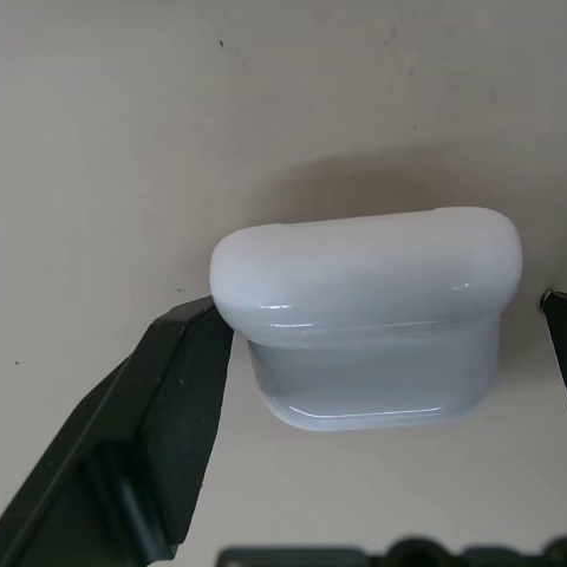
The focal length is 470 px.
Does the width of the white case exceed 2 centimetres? yes
